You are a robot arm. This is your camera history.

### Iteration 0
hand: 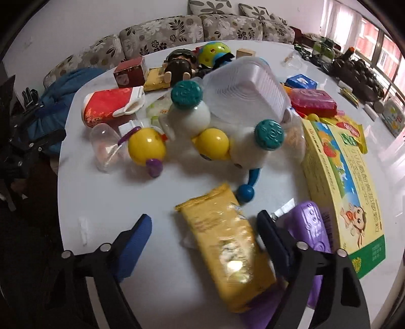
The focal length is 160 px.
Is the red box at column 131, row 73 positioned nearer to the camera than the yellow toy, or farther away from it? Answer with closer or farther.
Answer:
Farther.
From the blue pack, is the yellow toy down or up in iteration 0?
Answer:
Down.
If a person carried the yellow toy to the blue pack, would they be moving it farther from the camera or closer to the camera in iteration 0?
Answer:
Farther.

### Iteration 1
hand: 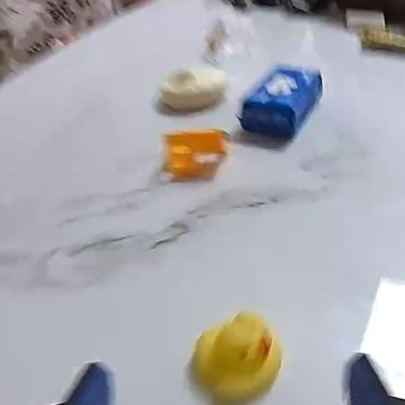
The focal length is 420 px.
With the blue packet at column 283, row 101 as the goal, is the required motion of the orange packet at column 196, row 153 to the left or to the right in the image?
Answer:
Right.
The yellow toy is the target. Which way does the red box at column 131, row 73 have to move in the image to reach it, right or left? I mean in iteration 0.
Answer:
Right.
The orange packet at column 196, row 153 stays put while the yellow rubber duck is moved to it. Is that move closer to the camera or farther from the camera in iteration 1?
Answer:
Farther.
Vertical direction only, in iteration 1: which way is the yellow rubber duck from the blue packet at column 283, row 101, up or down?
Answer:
Down.
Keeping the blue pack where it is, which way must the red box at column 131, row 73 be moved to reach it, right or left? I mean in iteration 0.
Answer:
Right.
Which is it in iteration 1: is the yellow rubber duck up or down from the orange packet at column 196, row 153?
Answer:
Down.
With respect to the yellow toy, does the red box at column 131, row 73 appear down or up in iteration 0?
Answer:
Up.
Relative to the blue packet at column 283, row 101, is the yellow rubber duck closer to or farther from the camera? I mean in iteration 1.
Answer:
Closer.
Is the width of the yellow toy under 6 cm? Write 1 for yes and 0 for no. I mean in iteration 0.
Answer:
1
